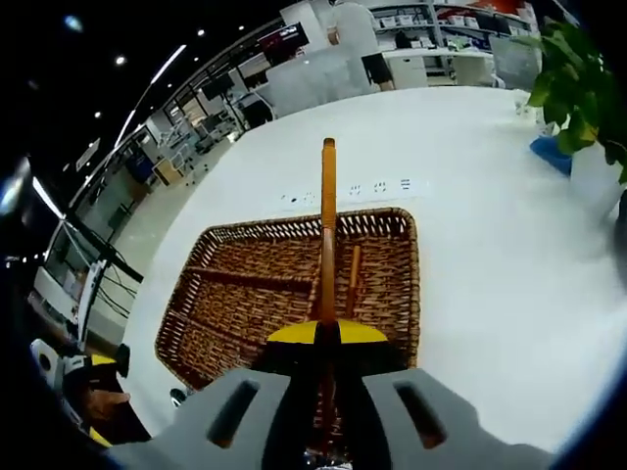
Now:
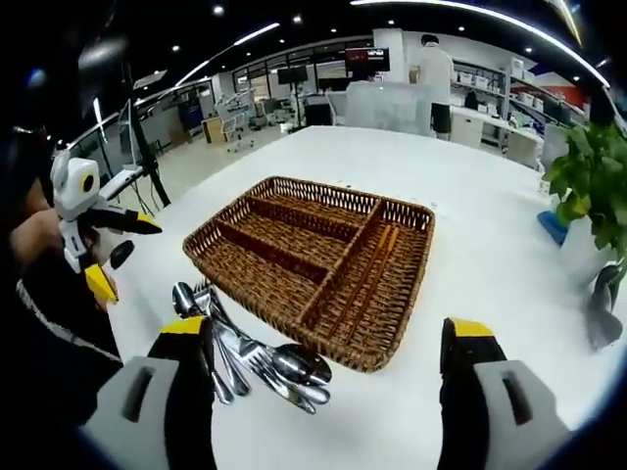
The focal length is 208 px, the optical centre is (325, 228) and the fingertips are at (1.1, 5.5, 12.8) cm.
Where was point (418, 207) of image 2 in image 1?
[385, 210]
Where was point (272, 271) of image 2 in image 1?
[243, 357]
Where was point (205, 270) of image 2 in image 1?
[186, 370]
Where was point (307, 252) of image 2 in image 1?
[268, 322]
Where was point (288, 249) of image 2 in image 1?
[248, 325]
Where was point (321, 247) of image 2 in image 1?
[282, 310]
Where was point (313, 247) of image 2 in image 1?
[273, 312]
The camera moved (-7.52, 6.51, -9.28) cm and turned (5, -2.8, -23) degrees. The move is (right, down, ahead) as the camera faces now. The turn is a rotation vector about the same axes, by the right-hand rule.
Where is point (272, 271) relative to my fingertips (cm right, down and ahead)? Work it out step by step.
Same point in image 1: (243, 357)
Lens distortion: too large to triangulate
Estimated depth ≈ 30.0 cm
Right of the camera ≈ -7.8 cm
Down from the camera ≈ 6.5 cm
Offset = (right, down, depth) - fingertips = (-7.8, 6.5, 30.0) - (1.1, 5.5, 12.8) = (-8.9, 1.0, 17.2) cm
Between the fingers? no
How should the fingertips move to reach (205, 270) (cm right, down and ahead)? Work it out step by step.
Same point in image 1: (186, 370)
Lens distortion: too large to triangulate
Estimated depth ≈ 26.8 cm
Right of the camera ≈ -17.9 cm
Down from the camera ≈ 6.3 cm
Offset = (right, down, depth) - fingertips = (-17.9, 6.3, 26.8) - (1.1, 5.5, 12.8) = (-19.0, 0.8, 14.0) cm
Between the fingers? no
